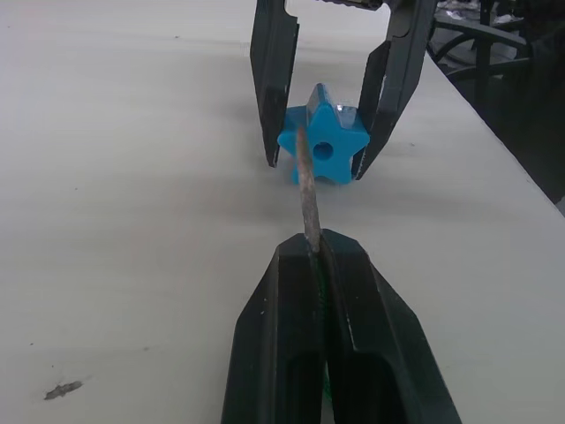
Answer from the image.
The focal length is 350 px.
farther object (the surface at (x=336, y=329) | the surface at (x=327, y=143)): the surface at (x=327, y=143)
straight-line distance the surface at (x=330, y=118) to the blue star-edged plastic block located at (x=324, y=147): 1.3cm
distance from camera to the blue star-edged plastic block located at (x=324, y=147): 13.1cm
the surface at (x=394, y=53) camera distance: 11.6cm
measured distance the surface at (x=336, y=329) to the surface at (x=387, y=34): 10.2cm
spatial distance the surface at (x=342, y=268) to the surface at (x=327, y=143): 6.8cm
